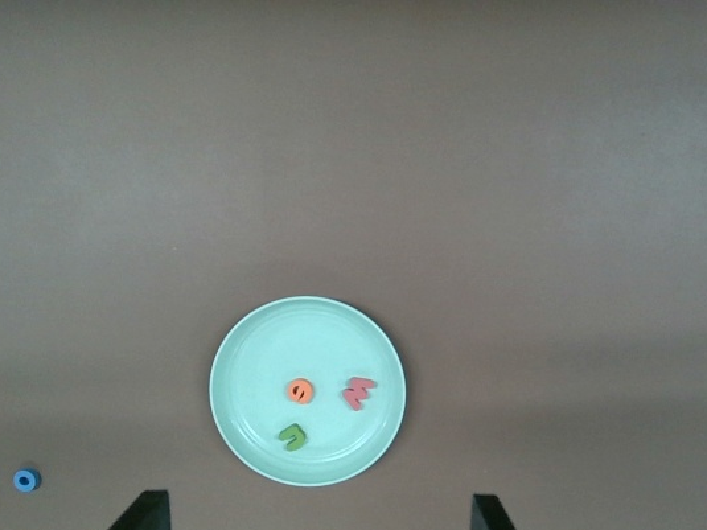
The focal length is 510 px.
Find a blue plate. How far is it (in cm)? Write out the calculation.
Location: (319, 340)
Endpoints: (210, 391), (405, 391)
Span in the image = 405 − 210 = 195 px
Actual span ≈ 19.7 cm
Distance = focal length × actual span / span in the image = 510 × 19.7 / 195 = 51.5 cm
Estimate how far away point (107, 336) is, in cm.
54.0
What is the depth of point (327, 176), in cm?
50.7
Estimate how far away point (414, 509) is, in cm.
55.3
